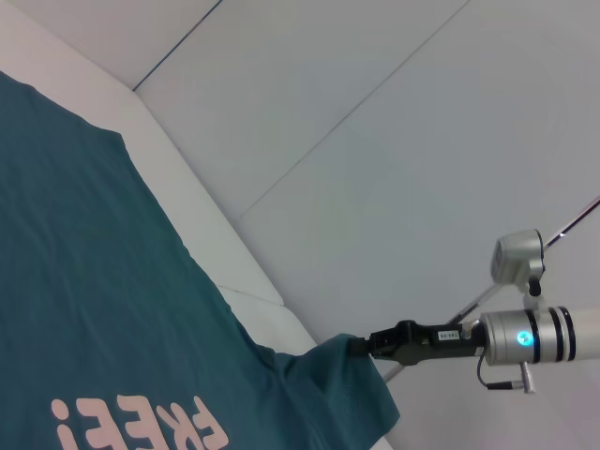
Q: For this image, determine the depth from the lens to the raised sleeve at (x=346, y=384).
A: About 658 mm.
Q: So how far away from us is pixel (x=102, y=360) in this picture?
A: About 412 mm.
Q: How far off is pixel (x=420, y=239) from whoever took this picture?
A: About 890 mm.
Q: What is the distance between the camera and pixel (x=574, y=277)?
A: About 797 mm.
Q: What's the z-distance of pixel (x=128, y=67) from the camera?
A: About 1118 mm.
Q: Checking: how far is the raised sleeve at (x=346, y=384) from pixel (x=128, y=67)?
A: About 775 mm.
